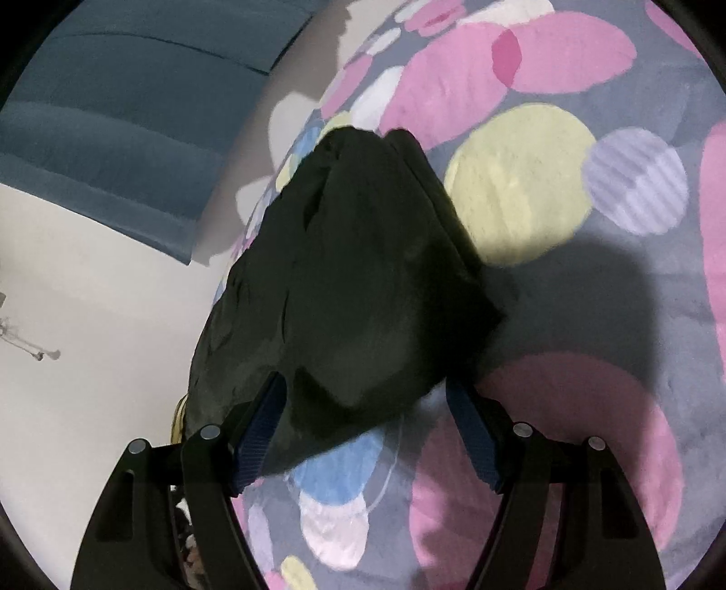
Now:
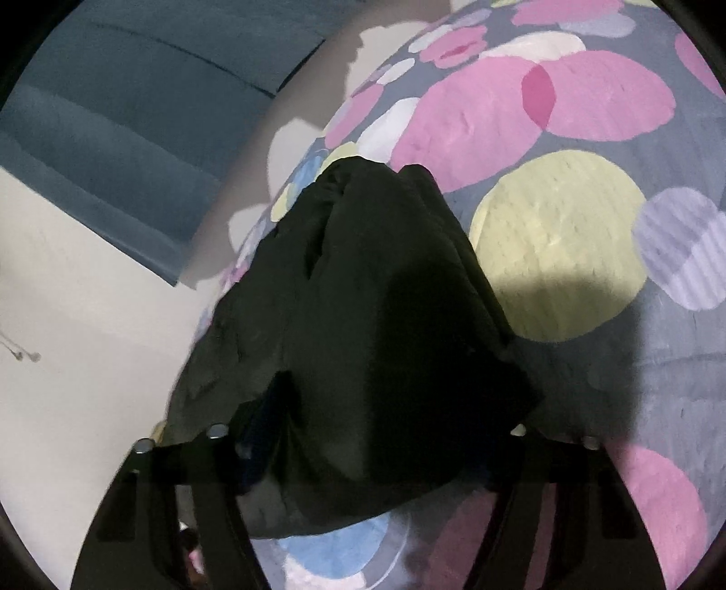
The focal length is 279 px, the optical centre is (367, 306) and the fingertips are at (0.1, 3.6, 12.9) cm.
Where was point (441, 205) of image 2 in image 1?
[422, 162]
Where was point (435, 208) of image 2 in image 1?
[414, 164]
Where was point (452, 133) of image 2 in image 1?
[432, 96]
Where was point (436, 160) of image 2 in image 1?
[418, 122]
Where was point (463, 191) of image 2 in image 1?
[439, 147]
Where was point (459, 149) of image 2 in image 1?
[437, 110]
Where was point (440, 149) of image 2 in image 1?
[422, 112]
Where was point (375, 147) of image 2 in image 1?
[366, 114]
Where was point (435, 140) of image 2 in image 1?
[418, 104]
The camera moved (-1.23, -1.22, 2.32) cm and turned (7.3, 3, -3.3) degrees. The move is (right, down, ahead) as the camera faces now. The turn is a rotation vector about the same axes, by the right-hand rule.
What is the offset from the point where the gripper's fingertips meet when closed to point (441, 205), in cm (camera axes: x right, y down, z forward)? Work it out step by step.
Match in image 1: (422, 162)
Lens distortion: large, but it has little effect on this depth
Without the rotation = (422, 162) rotated by (-7.3, -3, 3.3) degrees = (411, 208)
Shift in x = 411 - 441 = -30 px
Pixels from centre = 411 - 367 = 44 px
Depth = (focal length * move right - pixels from centre * move ahead) / shift = (279 * (-1.23) - 44 * 2.32) / (-30) = (-343.17 - 102.08) / (-30) = -445.25 / (-30) = 14.8 cm
Right of the camera ~ 4.2 cm
Down from the camera ~ -5.8 cm
Offset = (right, down, depth) - fingertips = (4.2, -5.8, 14.8) - (0.1, 3.6, 12.9) = (4.1, -9.4, 1.9) cm
If I closed now, would that point be between the fingertips? no
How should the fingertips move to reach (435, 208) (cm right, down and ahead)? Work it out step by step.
Match in image 1: (414, 164)
Lens distortion: large, but it has little effect on this depth
Without the rotation = (414, 164) rotated by (-7.3, -3, 3.3) degrees = (404, 209)
Shift in x = 404 - 435 = -31 px
Pixels from centre = 404 - 367 = 37 px
Depth = (focal length * move right - pixels from centre * move ahead) / shift = (279 * (-1.23) - 37 * 2.32) / (-31) = (-343.17 - 85.84) / (-31) = -429.01 / (-31) = 13.8 cm
Right of the camera ~ 3.6 cm
Down from the camera ~ -5.2 cm
Offset = (right, down, depth) - fingertips = (3.6, -5.2, 13.8) - (0.1, 3.6, 12.9) = (3.5, -8.8, 0.9) cm
If I closed now, would that point be between the fingertips? no
